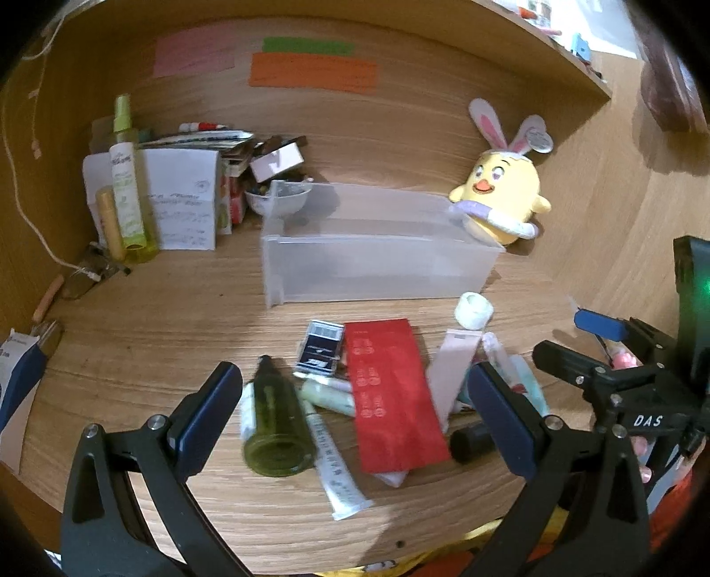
Depth reading at point (388, 516)? I need it in inches. Digits only.
4.8

how far is it point (498, 265) to point (358, 169)
I need it in inches. Digits only.
11.4

What depth does the camera see point (246, 192) at? I need it in inches. Digits only.
13.9

How far from point (314, 411) is point (388, 516)? I need it in inches. Digits only.
3.5

I'd like the distance from the camera to point (169, 352). I need it in inches. Digits only.
7.5

